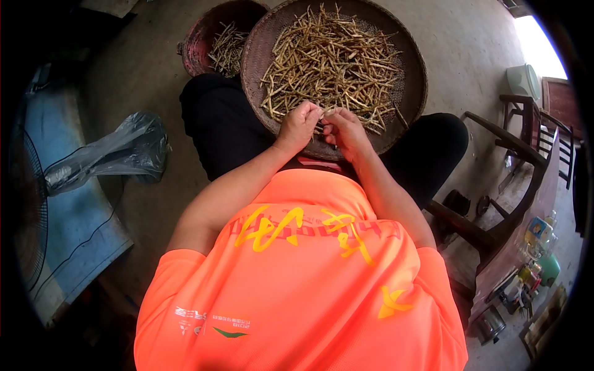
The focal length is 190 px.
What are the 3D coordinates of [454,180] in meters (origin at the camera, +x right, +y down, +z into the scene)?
(0.846, -0.048, 0.773)

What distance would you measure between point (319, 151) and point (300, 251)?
31.6 centimetres

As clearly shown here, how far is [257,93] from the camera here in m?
0.43

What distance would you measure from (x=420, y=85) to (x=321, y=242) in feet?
1.59

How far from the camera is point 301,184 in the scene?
34.0cm

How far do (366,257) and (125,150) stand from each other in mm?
1054

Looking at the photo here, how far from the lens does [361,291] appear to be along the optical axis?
15.3 cm

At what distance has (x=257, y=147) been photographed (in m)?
0.38

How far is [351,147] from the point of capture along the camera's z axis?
1.188 feet

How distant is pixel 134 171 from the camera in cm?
66.5

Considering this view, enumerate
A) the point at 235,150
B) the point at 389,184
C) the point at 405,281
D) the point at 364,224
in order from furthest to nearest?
the point at 235,150 → the point at 389,184 → the point at 364,224 → the point at 405,281

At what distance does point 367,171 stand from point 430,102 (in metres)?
0.69

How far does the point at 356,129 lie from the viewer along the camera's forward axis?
0.35 meters

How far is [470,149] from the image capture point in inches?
27.63

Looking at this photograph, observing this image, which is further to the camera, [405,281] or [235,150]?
[235,150]

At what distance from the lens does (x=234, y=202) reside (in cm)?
31.2

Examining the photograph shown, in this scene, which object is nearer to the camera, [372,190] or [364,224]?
[364,224]

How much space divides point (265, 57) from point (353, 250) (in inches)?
19.27

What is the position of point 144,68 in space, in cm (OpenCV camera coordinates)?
(-84.1, -66.0, 60.5)

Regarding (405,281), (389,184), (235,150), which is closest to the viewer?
(405,281)

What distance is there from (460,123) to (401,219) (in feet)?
0.87

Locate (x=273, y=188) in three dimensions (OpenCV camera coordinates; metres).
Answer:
(-0.046, -0.002, 0.347)
